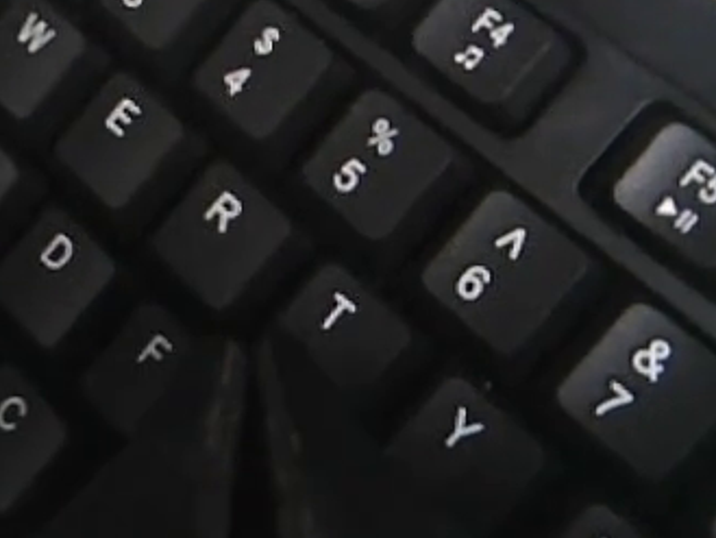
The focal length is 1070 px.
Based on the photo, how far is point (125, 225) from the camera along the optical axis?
136mm

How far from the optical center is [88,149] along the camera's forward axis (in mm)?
137

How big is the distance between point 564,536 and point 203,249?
52mm

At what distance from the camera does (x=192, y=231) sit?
0.435ft

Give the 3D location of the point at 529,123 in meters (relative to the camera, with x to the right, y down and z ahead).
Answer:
(0.020, -0.017, 0.127)

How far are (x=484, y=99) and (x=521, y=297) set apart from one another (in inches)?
0.90

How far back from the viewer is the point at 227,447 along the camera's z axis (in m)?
0.092

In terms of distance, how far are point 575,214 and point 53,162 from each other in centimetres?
6.7

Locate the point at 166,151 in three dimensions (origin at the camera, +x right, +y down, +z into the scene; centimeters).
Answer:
(-2.4, -1.5, 13.4)

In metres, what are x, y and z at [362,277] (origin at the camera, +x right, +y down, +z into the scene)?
(0.000, 0.001, 0.129)

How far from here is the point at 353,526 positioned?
0.261ft

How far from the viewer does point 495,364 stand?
0.124 metres

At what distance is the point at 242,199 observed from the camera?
13.1 centimetres

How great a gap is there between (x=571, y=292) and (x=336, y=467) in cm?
4.4

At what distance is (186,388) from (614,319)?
0.049 meters

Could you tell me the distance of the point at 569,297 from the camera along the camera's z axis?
122mm

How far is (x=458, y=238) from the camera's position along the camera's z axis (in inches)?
4.90
